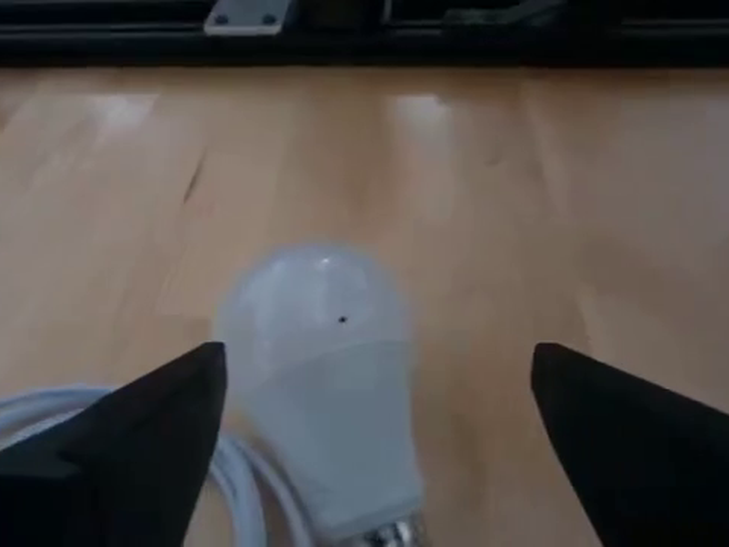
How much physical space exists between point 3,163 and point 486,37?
27.5cm

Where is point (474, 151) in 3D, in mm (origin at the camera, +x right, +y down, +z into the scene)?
(54, -60, 246)

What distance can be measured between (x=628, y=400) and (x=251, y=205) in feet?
0.594

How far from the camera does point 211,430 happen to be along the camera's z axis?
94mm

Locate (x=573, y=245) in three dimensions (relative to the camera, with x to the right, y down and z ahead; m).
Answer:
(0.086, -0.012, 0.208)

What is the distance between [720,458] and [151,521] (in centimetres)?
7.7

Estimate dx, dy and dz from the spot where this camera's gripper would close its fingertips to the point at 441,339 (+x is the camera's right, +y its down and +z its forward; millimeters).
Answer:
(25, 4, 72)

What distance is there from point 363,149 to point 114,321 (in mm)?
142

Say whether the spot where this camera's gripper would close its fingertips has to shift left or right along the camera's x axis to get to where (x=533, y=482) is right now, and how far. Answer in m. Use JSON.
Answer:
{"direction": "right", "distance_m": 0.048}

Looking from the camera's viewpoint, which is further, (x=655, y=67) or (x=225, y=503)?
(x=655, y=67)

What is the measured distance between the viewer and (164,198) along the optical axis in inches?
8.99

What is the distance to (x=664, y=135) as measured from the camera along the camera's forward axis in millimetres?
251

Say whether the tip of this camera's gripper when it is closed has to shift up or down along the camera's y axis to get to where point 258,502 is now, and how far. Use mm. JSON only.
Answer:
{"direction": "down", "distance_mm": 48}

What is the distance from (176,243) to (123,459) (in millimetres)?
160

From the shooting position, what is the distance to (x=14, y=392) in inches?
6.54

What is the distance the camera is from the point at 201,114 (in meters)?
0.270

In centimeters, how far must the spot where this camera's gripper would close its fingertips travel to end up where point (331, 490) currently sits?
4.6

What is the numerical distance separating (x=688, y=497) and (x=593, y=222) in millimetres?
166

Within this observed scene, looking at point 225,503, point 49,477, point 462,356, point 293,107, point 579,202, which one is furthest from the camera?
point 293,107

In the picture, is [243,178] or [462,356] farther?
[243,178]

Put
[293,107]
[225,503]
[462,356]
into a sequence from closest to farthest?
[225,503]
[462,356]
[293,107]

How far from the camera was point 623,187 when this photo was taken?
0.750 ft

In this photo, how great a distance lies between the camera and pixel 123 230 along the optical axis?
21.6 cm

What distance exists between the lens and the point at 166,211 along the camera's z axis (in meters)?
0.223

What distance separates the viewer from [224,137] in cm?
25.7

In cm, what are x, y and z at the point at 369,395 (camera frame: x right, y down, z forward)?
(0.1, 3.4, 13.8)

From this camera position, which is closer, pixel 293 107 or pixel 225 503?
pixel 225 503
